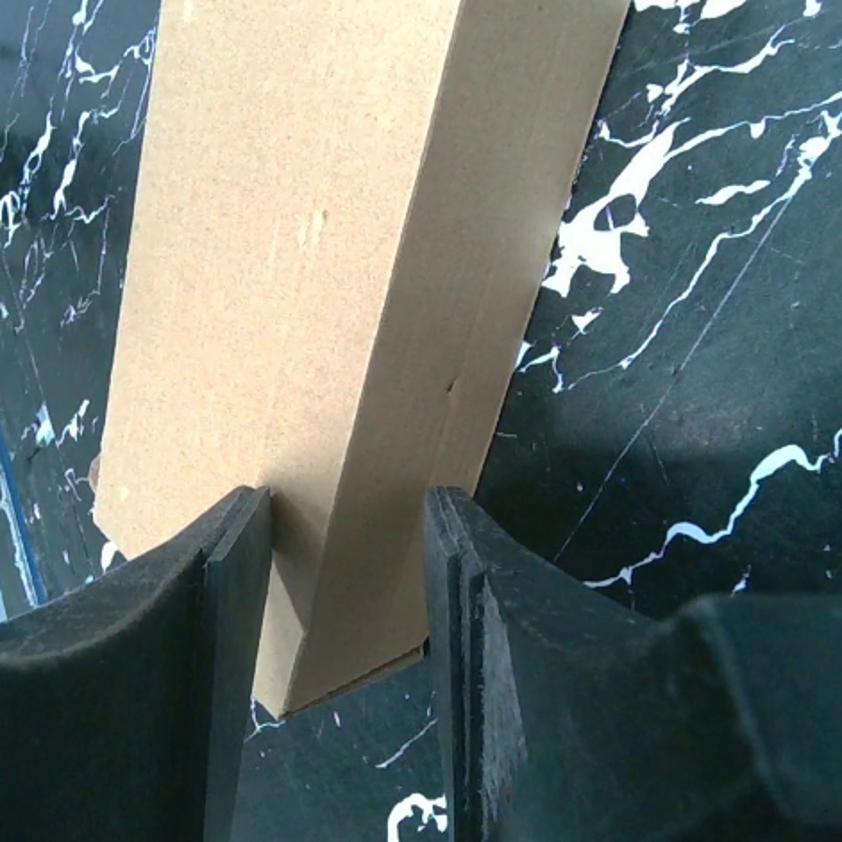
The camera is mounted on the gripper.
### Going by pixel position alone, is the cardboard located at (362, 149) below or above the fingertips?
above

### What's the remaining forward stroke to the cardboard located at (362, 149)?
33 mm

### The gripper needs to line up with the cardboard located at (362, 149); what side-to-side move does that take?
right by 4 mm

